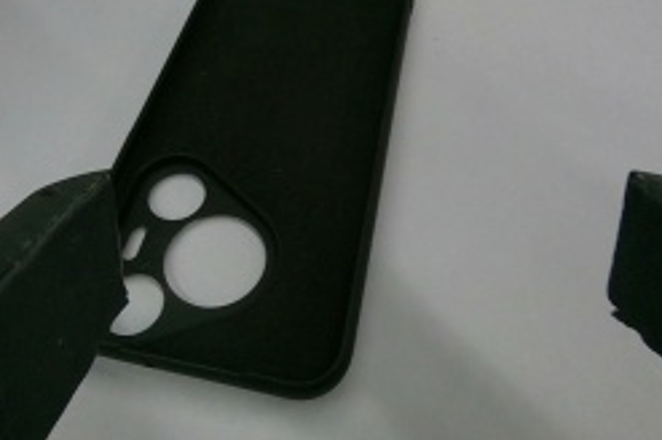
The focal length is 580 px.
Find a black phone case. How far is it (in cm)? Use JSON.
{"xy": [269, 108], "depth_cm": 19.6}
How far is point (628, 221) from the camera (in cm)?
8.9
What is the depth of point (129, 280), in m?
0.163
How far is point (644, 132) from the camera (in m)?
0.185
